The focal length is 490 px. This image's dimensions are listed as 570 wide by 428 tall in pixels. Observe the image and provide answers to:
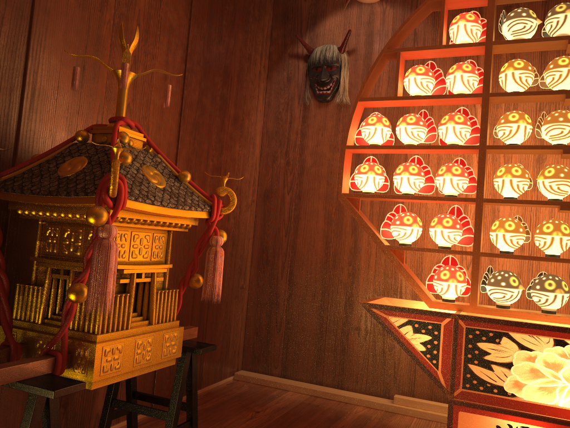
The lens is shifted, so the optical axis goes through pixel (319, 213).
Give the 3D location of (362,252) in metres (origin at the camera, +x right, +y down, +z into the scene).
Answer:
(0.25, 0.22, 2.83)

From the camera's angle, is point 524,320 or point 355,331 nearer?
point 524,320

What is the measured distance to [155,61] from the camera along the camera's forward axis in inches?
86.7

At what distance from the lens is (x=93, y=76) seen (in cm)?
189

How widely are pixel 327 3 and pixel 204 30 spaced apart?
914 mm

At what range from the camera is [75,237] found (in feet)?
4.79

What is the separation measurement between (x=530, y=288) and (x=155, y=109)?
1.79 metres

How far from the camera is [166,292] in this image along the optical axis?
161 cm

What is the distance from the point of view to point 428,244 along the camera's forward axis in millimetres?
2700

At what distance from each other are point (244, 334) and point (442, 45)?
79.2 inches

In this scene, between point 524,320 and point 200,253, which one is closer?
point 200,253

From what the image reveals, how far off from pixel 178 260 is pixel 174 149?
1.77 feet

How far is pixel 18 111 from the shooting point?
1.61 m

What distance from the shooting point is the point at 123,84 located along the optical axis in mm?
1483

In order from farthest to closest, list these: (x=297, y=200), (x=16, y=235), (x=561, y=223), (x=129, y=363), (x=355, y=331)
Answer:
(x=297, y=200)
(x=355, y=331)
(x=561, y=223)
(x=16, y=235)
(x=129, y=363)

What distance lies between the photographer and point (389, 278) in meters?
2.76

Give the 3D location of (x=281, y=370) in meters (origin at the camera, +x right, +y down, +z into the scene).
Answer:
(-0.23, 0.94, 2.95)

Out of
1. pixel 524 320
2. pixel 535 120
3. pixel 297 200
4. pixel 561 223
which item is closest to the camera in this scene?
pixel 561 223

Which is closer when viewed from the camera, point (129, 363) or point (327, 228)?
point (129, 363)

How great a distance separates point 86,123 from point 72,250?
627 mm

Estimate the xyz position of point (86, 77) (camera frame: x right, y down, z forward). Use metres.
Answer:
(-0.88, -0.52, 1.86)

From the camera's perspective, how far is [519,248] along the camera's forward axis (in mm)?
2527

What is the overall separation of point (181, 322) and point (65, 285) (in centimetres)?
104
